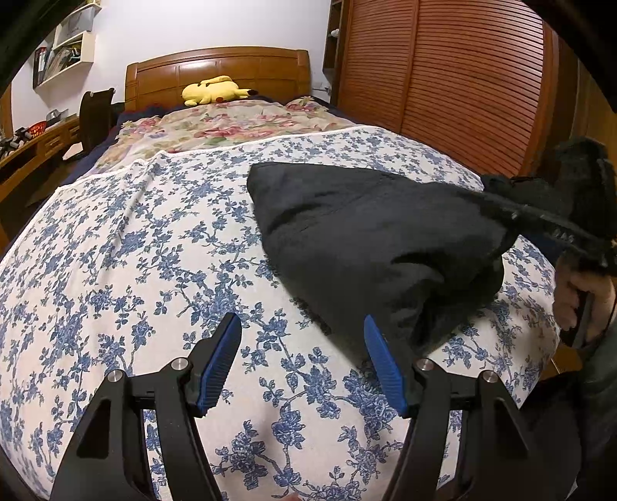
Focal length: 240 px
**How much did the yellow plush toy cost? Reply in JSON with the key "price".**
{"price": "can't tell from the photo"}

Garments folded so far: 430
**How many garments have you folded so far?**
I have folded 430 garments so far.

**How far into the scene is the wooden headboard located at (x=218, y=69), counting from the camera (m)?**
Its depth is about 1.272 m.

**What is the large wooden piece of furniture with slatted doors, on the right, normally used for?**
Storing clothes

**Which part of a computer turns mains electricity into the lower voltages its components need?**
The power supply unit

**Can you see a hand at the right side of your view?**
Yes, a hand is visible at the right side.

